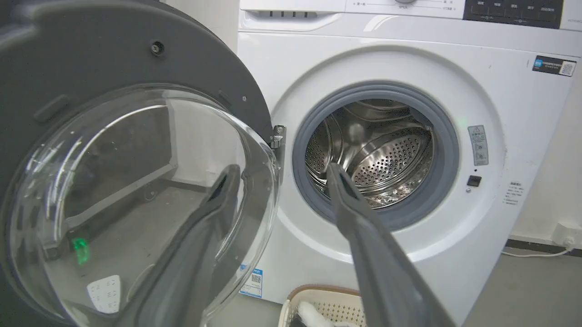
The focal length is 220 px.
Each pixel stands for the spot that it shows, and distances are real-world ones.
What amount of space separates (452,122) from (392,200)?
22.5 cm

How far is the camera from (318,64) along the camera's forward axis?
42.2cm

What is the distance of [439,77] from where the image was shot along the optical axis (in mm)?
393

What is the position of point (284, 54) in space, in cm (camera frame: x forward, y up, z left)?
(43.0, 20.4, 0.9)

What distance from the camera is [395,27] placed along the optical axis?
1.246ft

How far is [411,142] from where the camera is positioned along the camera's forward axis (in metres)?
0.753

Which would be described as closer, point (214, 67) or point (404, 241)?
point (214, 67)

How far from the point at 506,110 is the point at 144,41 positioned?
1.793ft

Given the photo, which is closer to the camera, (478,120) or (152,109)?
(152,109)

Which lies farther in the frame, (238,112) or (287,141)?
(287,141)

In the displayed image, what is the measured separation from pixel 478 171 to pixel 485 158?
29mm

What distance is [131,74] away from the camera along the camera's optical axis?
0.673 feet

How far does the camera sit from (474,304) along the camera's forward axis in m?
0.501

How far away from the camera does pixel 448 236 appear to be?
0.476 meters

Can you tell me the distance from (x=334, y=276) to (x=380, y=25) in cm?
56.7

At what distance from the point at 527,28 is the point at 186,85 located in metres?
0.533

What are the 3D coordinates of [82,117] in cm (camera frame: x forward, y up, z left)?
(17.2, 3.4, 16.6)

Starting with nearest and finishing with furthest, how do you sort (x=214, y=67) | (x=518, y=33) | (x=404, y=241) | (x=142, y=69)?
(x=142, y=69) → (x=214, y=67) → (x=518, y=33) → (x=404, y=241)

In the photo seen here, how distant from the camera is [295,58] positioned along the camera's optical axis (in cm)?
42.8

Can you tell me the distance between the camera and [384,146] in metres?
0.784

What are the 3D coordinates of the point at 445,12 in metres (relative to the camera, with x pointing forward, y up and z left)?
(0.357, 0.249, -0.264)

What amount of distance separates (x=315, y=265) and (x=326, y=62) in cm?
47.8

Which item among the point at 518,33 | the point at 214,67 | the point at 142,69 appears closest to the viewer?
the point at 142,69
